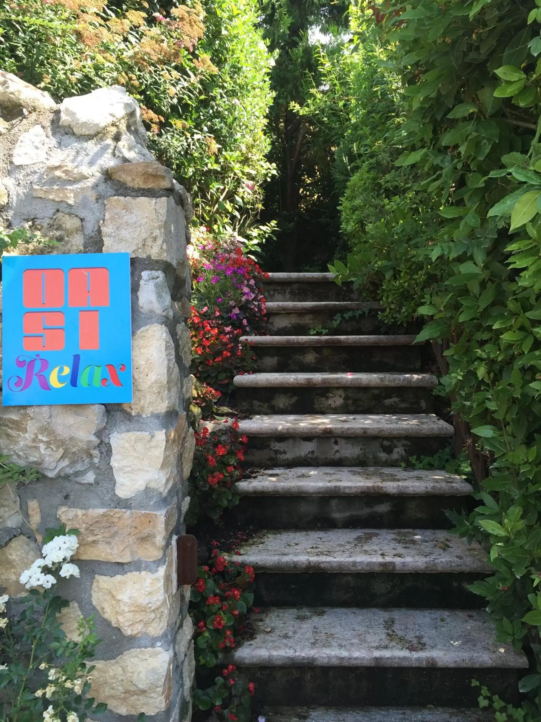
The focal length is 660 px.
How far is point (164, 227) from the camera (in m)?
1.806
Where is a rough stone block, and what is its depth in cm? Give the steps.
Pixel: (120, 533)
Edges: (60, 520), (168, 534)
Apparent size = √((168 - 60)² + (534 - 520)²) = 109 px
Physical size ≈ 29.5 cm
Distance from the camera = focal length · physical size / apparent size = 660 · 29.5 / 109 = 178.6 cm
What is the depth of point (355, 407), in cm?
327.1
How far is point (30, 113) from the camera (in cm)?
182.9
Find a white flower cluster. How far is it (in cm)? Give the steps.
Pixel: (52, 562)
Edges: (26, 588), (76, 539)
Apparent size = √((76 - 26)² + (588 - 539)²) = 70 px
Physical size ≈ 18.2 cm
Distance from the camera = focal length · physical size / apparent size = 660 · 18.2 / 70 = 171.6 cm
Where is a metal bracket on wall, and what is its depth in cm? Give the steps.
Pixel: (186, 560)
Edges: (185, 583), (187, 534)
Apparent size = √((187 - 185)² + (583 - 534)²) = 49 px
Physical size ≈ 14.5 cm
Distance from the camera = focal length · physical size / apparent size = 660 · 14.5 / 49 = 195.3 cm
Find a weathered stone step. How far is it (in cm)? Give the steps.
Pixel: (376, 640)
Edges: (235, 648), (525, 657)
Apparent size = √((525 - 235)² + (657 - 648)²) = 290 px
Physical size ≈ 97.8 cm
Distance from the camera = focal length · physical size / apparent size = 660 · 97.8 / 290 = 222.6 cm
